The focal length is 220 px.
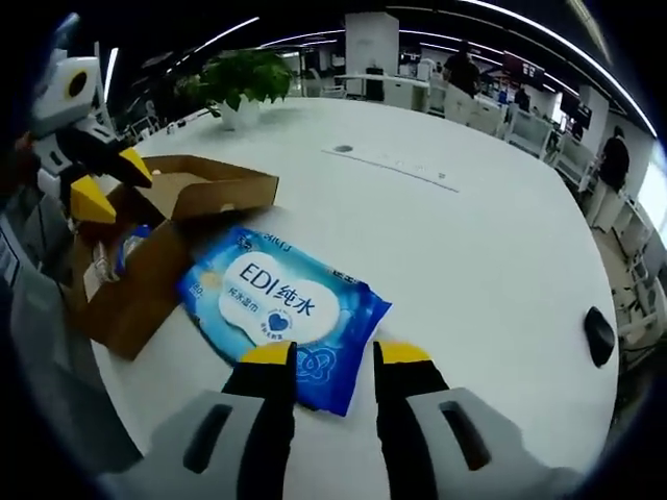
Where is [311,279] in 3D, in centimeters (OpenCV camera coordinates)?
(-2.0, 2.9, 18.5)

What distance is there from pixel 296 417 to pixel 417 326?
0.135m

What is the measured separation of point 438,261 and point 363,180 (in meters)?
0.188

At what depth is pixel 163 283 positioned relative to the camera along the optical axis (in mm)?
174

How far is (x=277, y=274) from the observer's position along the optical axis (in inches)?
7.34

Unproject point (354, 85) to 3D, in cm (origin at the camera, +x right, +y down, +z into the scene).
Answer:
(42.6, -340.3, 375.6)

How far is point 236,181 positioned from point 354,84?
16.057 feet

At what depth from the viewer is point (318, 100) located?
2.933ft

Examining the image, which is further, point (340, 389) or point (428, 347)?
point (428, 347)

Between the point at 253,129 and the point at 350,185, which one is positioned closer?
the point at 350,185

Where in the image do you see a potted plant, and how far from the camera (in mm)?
[241, 78], 468 mm

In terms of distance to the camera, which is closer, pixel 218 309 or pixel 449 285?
pixel 218 309

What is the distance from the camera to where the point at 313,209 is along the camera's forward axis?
0.996ft

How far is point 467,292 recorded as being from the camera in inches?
8.14

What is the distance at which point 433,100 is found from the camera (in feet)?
7.059

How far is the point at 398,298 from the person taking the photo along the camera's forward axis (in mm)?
208

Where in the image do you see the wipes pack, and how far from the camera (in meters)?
(281, 307), 0.165 meters

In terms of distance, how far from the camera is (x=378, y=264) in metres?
0.237

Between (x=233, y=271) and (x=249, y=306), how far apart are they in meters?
0.042

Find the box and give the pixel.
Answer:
[137, 281]
